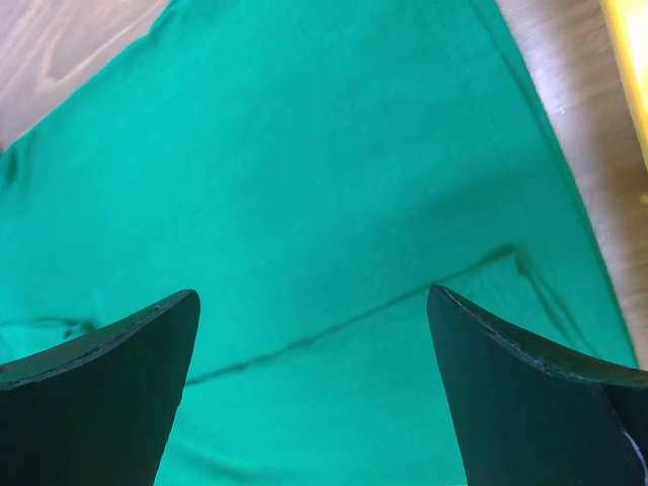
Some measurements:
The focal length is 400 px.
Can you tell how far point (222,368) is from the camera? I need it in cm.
Its depth is about 31 centimetres.
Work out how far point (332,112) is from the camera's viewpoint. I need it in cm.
Somewhere near 23 centimetres.
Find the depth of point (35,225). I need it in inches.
The camera is 14 inches from point (35,225).
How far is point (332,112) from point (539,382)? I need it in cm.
Looks like 19 centimetres.
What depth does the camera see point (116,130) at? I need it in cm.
It's 30 centimetres away.
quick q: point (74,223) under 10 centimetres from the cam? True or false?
False.
